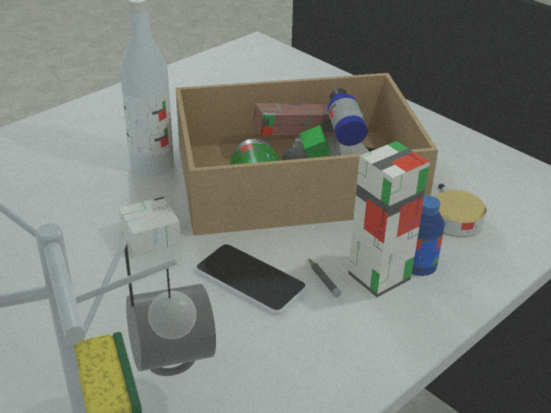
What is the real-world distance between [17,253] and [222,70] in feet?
2.186

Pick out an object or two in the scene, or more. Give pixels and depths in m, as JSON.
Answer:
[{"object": "bottle", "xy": [145, 98], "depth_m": 1.254}]

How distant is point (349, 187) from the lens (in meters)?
1.215

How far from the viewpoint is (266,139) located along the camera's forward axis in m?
1.436

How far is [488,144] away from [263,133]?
0.435 meters

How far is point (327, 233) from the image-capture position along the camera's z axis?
1.226m

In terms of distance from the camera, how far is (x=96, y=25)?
3.994 meters

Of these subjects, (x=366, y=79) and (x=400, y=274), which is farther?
(x=366, y=79)

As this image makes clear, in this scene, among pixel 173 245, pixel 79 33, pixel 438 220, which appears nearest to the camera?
pixel 438 220

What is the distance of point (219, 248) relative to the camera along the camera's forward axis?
1.179 metres

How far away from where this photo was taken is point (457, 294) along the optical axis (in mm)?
1119

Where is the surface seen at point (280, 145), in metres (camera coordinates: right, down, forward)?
(0.009, -0.110, 1.424)

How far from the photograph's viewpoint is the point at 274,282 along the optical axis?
3.673 feet

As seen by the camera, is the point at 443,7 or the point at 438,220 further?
the point at 443,7

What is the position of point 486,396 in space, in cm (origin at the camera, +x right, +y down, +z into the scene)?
(52.5, 47.2, 195.5)

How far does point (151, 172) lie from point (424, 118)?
0.543 m

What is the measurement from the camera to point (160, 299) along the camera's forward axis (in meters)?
0.693

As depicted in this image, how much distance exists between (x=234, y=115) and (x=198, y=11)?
9.579ft
